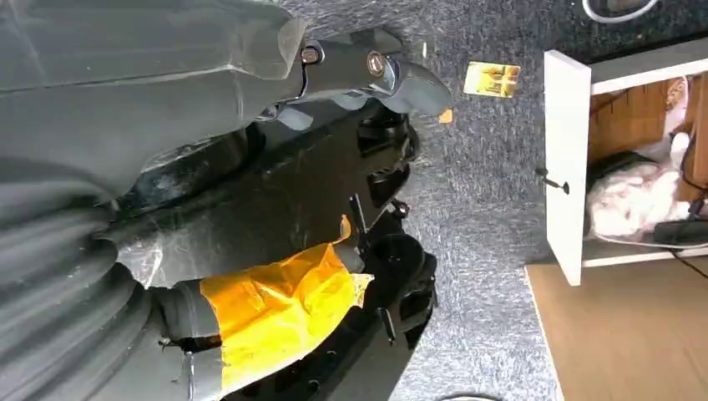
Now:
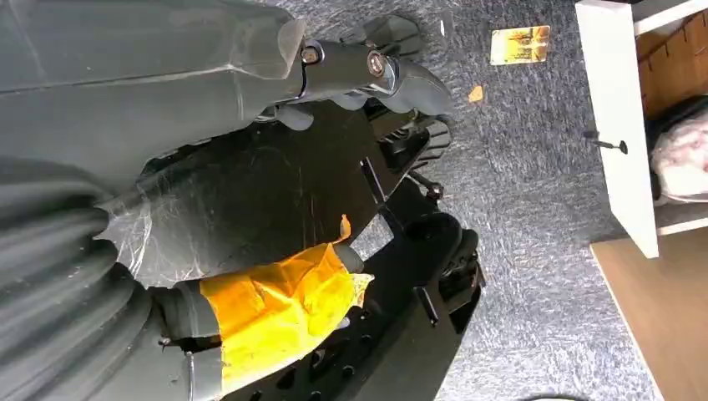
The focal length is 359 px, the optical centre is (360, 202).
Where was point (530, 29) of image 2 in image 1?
[503, 67]
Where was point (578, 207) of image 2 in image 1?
[519, 231]
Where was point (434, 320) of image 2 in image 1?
[392, 338]
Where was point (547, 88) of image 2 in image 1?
[509, 122]
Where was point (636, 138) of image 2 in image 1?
[578, 181]
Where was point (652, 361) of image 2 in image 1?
[560, 371]
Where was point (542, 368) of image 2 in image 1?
[467, 370]
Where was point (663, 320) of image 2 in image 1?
[575, 340]
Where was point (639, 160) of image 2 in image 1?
[577, 201]
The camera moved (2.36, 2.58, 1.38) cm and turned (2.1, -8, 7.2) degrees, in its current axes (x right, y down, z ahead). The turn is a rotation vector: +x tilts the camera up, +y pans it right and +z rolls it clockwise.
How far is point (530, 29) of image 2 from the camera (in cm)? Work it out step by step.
In image 1: (503, 67)
Lens distortion: small
Corrected for the turn = (503, 67) rotated by (-2.1, 8, -7.2) degrees = (543, 53)
Shift in y = 53 - 29 = 24 px
Pixels from centre = 53 - 202 = -149 px
Depth = (focal length * move down - pixels from centre * move ahead) / shift = (359 * 2.58 - (-149) * 1.38) / 24 = (926.22 - (-205.62)) / 24 = 1131.84 / 24 = 47.2 cm
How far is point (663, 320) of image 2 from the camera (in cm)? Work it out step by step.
In image 1: (575, 340)
Lens distortion: small
Corrected for the turn = (575, 340) rotated by (-2.1, 8, -7.2) degrees = (673, 336)
Shift in y = 336 - 320 = 16 px
Pixels from centre = 336 - 202 = 134 px
Depth = (focal length * move down - pixels from centre * move ahead) / shift = (359 * 2.58 - 134 * 1.38) / 16 = (926.22 - 184.92) / 16 = 741.3 / 16 = 46.3 cm
